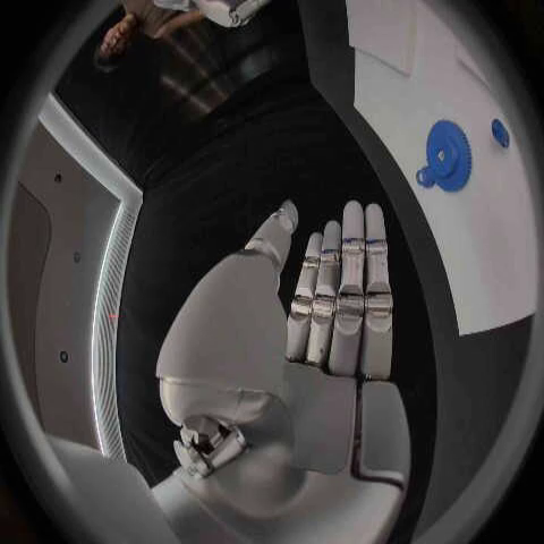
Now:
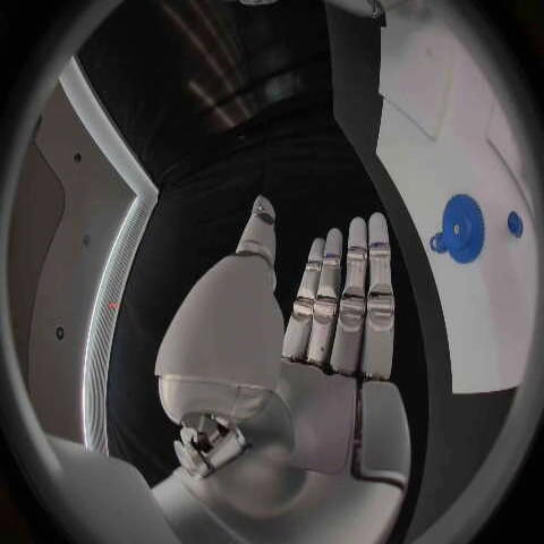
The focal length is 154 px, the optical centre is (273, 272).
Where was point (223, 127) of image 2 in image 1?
[200, 114]
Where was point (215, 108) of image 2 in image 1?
[190, 96]
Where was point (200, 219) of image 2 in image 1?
[186, 210]
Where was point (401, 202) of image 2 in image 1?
[384, 149]
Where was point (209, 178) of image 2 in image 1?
[191, 168]
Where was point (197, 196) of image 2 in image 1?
[182, 188]
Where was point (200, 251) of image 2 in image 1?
[190, 241]
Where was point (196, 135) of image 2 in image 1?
[174, 127]
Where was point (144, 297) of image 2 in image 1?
[141, 300]
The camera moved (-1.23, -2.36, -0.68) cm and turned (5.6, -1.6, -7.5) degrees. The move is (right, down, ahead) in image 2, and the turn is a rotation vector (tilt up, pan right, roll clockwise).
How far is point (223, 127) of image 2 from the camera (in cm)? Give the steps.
In image 1: (200, 114)
Lens distortion: too large to triangulate
Depth ≈ 103.7 cm
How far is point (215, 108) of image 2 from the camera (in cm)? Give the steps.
In image 1: (190, 96)
Lens distortion: too large to triangulate
Depth ≈ 90.0 cm
